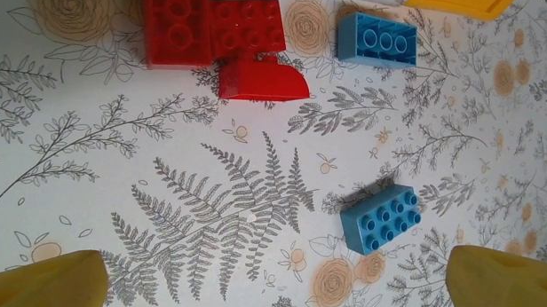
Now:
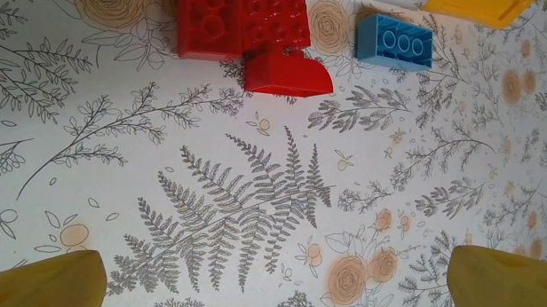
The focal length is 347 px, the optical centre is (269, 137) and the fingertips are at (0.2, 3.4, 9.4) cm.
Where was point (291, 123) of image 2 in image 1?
[270, 129]
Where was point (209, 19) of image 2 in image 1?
[175, 29]
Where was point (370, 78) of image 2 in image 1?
[353, 78]
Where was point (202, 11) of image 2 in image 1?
[169, 21]
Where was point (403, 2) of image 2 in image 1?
out of view
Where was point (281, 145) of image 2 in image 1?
[260, 152]
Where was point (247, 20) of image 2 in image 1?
[217, 27]
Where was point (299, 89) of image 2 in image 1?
[273, 95]
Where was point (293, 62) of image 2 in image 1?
[267, 68]
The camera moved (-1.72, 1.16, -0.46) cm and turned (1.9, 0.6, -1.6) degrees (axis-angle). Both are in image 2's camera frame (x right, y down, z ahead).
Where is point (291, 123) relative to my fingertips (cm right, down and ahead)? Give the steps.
Same point in image 1: (270, 129)
Lens distortion: small
Corrected for the turn = (270, 129) rotated by (-1.9, -0.6, 1.6) degrees = (266, 140)
Shift in x = 266 - 291 = -25 px
Pixels from centre = 266 - 269 = -3 px
Depth = (focal length * move right - pixels from centre * move ahead) / shift = (347 * (-1.72) - (-3) * (-0.46)) / (-25) = (-596.84 - 1.38) / (-25) = -598.22 / (-25) = 23.9 cm
Right of the camera = (x - centre x) * depth / focal length = (291 - 269) * 23.9 / 347 = 1.5 cm
Down from the camera = (y - centre y) * depth / focal length = (123 - 137) * 23.9 / 347 = -1.0 cm
Offset = (right, down, depth) - fingertips = (1.5, -1.0, 23.9) - (0.2, 3.4, 9.4) = (1.3, -4.4, 14.5) cm
If I closed now, would that point be between the fingertips? no
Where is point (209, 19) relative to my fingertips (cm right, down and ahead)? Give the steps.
Same point in image 1: (175, 29)
Lens distortion: small
Corrected for the turn = (175, 29) rotated by (-1.9, -0.6, 1.6) degrees = (175, 39)
Shift in x = 175 - 209 = -34 px
Pixels from centre = 175 - 269 = -94 px
Depth = (focal length * move right - pixels from centre * move ahead) / shift = (347 * (-1.72) - (-94) * (-0.46)) / (-34) = (-596.84 - 43.24) / (-34) = -640.08 / (-34) = 18.8 cm
Right of the camera = (x - centre x) * depth / focal length = (209 - 269) * 18.8 / 347 = -3.3 cm
Down from the camera = (y - centre y) * depth / focal length = (19 - 137) * 18.8 / 347 = -6.4 cm
Offset = (right, down, depth) - fingertips = (-3.3, -6.4, 18.8) - (0.2, 3.4, 9.4) = (-3.5, -9.8, 9.4) cm
If I closed now, would that point be between the fingertips? no
